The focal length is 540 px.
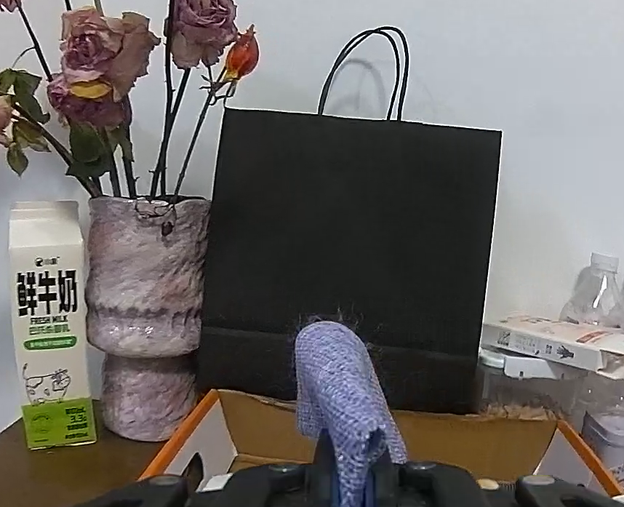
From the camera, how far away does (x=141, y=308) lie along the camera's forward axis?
476mm

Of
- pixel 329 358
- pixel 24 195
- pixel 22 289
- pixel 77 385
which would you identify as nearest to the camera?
pixel 329 358

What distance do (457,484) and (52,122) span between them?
1.781 ft

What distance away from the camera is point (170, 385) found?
511mm

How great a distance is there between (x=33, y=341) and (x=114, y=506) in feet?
1.413

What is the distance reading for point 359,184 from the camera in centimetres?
47.0

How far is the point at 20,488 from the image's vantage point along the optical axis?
38.7cm

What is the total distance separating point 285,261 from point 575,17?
17.03 inches

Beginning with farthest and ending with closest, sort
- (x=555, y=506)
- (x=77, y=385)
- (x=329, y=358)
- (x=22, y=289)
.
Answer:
(x=77, y=385) → (x=22, y=289) → (x=329, y=358) → (x=555, y=506)

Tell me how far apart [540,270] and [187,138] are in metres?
0.418

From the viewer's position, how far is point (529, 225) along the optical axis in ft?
1.847

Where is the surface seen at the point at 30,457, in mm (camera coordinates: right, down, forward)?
(-272, 185, 440)

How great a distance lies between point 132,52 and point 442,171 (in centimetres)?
27.5

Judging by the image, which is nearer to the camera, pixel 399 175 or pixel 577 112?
pixel 399 175

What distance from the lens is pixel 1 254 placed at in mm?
626

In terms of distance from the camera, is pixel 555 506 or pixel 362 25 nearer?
pixel 555 506

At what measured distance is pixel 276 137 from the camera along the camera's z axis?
0.478 metres

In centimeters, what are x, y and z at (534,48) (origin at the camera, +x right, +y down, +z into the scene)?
(24.2, -23.5, 54.2)

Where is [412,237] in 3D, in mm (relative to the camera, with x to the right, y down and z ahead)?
(86, -14, 464)

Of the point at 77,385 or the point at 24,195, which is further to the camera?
the point at 24,195

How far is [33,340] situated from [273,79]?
363 mm

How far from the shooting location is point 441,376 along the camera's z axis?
0.468 meters

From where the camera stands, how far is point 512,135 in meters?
0.555
